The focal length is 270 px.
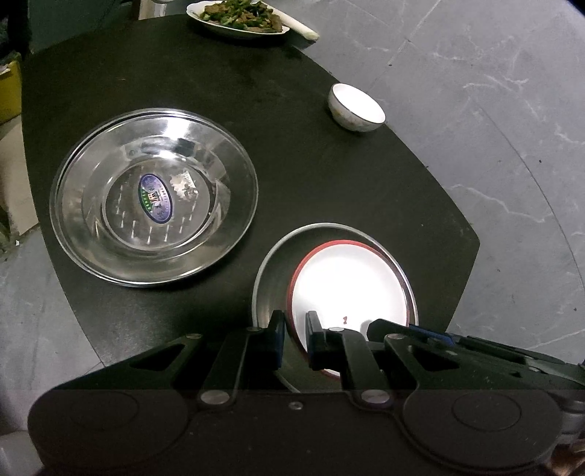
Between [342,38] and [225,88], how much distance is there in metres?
0.244

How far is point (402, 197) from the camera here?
33.7 centimetres

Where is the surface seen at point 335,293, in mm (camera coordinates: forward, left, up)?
(175, -25, -27)

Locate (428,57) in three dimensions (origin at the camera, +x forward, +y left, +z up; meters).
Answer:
(0.297, -0.195, 0.287)

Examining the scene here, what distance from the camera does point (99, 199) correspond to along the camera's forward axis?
0.549 feet

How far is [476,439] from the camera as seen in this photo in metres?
0.037

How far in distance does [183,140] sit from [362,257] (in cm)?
17.5

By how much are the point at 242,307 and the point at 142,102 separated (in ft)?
0.806

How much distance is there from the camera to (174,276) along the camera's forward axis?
16.4 cm

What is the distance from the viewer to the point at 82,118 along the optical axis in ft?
0.645

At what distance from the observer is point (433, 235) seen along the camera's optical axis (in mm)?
334

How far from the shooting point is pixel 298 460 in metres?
0.040

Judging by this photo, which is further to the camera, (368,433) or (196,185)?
(196,185)

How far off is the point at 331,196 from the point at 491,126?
27.5 cm

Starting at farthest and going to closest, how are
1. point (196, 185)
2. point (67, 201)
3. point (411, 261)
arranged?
point (411, 261), point (196, 185), point (67, 201)

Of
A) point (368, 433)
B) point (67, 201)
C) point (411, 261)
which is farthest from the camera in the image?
point (411, 261)

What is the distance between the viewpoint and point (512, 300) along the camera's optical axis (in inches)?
15.27

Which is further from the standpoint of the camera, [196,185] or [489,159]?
[489,159]

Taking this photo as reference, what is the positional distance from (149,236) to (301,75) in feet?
1.139

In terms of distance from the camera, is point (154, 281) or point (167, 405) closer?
point (167, 405)

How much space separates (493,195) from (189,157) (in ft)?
1.376

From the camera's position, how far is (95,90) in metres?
0.215

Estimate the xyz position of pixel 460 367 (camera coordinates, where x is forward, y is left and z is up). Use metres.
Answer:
(0.068, -0.050, -0.036)
